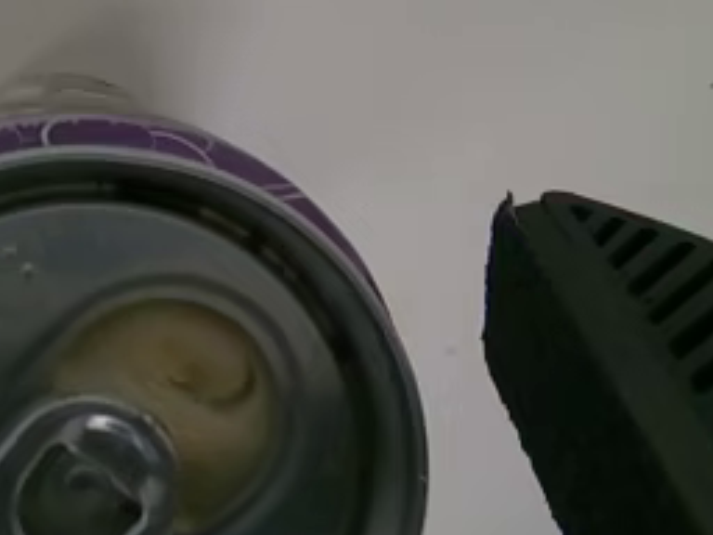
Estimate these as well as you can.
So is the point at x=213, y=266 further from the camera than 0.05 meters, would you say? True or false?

True.

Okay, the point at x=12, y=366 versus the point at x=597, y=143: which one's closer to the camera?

point at x=12, y=366

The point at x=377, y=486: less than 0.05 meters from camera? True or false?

False.

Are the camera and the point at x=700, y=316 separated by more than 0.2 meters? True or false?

False.

